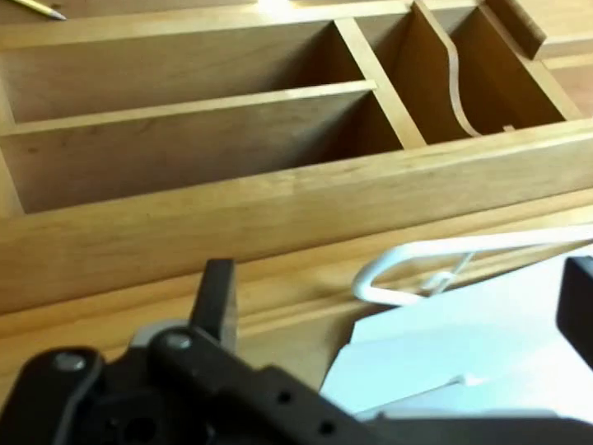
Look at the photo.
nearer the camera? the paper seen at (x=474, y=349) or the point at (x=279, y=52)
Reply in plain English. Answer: The paper seen at (x=474, y=349) is nearer the lens.
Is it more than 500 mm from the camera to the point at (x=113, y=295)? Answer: No
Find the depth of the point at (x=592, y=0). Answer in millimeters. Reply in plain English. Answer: The depth is 530 mm.
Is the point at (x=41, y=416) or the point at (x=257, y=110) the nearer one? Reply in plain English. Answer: That would be the point at (x=41, y=416).
